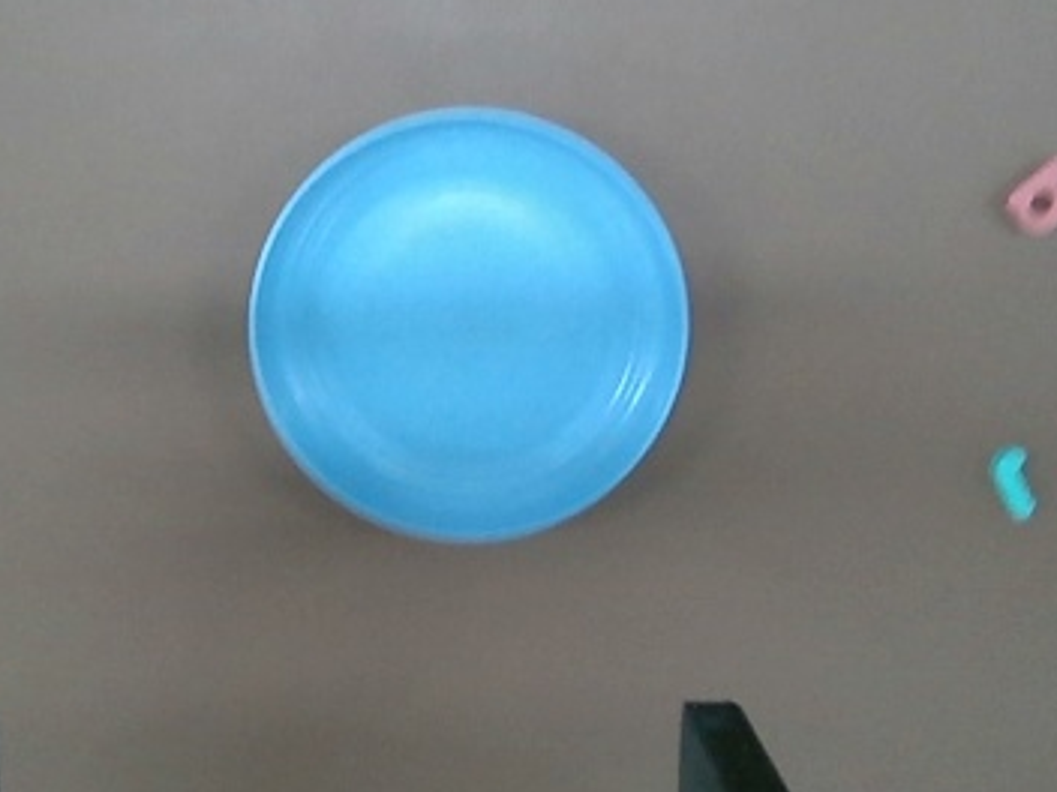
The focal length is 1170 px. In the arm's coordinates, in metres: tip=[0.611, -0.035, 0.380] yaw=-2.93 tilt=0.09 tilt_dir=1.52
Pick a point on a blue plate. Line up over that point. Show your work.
Blue plate: at (469, 292)
Where the gripper would land: (411, 282)
Gap right in the picture ≈ 0.027 m
Gap up in the picture ≈ -0.005 m
Picture right, in the arm's axes = (cos(yaw), sin(yaw)) = (cos(-2.93), sin(-2.93)) = (-0.978, -0.210)
Picture up, in the arm's axes = (-sin(yaw), cos(yaw)) = (0.210, -0.978)
Move = gap right × picture right + gap up × picture up = 0.027 × (-0.978, -0.210) + (-0.005) × (0.210, -0.978) = (-0.027, -0.001) m
Target = tip + move = (0.611, -0.035) + (-0.027, -0.001) = (0.584, -0.036) m
Distance to move = √((-0.027)² + (-0.001)²) = 0.027 m
Already lined up (within 0.02 m)? 0.027 ≥ 0.02, so no
